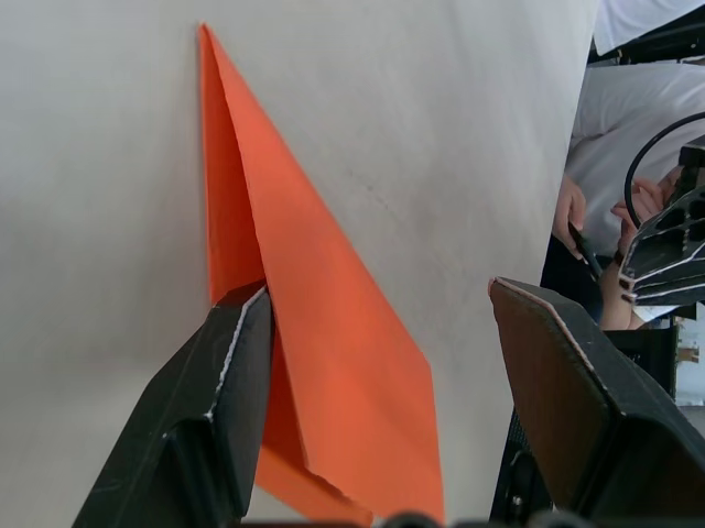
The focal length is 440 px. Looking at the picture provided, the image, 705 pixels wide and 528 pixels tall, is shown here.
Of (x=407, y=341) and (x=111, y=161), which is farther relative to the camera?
(x=407, y=341)

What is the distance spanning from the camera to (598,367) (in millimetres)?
63

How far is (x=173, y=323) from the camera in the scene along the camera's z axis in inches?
3.53

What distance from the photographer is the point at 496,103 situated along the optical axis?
0.237m

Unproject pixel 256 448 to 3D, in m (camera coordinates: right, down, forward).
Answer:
(-0.017, 0.032, 0.075)

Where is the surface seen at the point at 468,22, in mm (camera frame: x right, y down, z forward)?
(58, -119, 211)

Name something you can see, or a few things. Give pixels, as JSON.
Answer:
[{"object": "person", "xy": [599, 208]}]

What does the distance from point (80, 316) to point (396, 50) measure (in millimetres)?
140

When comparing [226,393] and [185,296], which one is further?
[185,296]

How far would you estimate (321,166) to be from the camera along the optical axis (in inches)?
5.15

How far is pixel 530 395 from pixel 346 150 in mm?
93

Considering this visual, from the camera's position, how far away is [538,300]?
0.261 feet

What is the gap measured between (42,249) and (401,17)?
148 millimetres

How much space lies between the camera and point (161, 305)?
0.088 meters

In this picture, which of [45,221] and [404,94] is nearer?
[45,221]

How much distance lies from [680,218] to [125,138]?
161 millimetres

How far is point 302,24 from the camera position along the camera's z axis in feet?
0.405

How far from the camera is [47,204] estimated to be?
7.4 centimetres
